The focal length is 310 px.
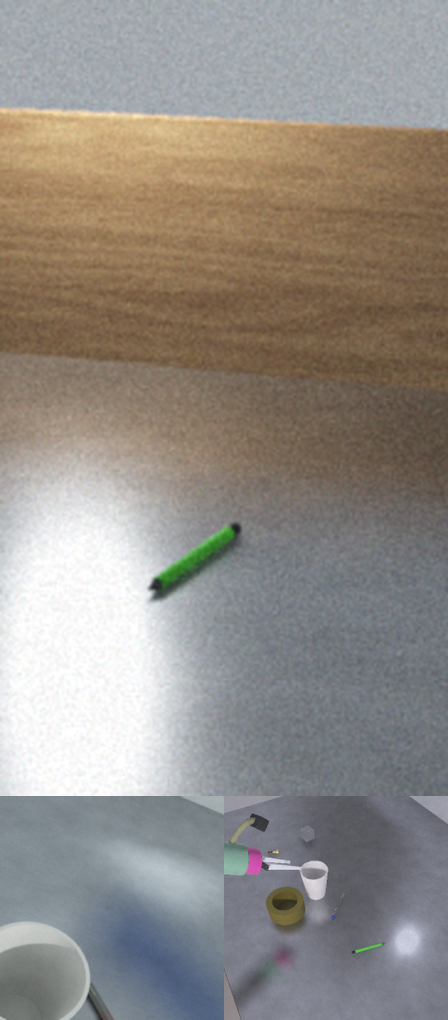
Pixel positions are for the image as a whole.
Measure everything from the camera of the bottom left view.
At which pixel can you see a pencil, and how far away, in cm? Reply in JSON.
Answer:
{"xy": [99, 1002], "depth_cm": 32.1}

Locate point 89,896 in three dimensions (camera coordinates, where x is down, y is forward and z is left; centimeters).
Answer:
(-1.6, 43.0, 3.2)

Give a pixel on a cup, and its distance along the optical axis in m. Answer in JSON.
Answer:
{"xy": [28, 974], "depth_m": 0.277}

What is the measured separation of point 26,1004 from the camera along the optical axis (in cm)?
29.7

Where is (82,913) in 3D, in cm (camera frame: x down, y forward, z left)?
(0.7, 40.6, 3.8)

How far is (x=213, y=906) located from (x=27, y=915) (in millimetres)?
312

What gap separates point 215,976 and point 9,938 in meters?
0.295

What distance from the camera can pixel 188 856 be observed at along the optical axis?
1.972 feet

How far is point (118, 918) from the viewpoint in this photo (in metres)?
0.424

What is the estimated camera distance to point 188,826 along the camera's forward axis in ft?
2.235

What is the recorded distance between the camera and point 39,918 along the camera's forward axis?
374 millimetres

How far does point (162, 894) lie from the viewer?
0.495 meters

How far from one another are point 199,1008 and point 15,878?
281 mm

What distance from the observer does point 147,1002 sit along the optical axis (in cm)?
35.6

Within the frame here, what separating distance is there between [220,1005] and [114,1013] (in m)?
0.146

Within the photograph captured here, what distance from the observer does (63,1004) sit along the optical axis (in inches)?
9.91
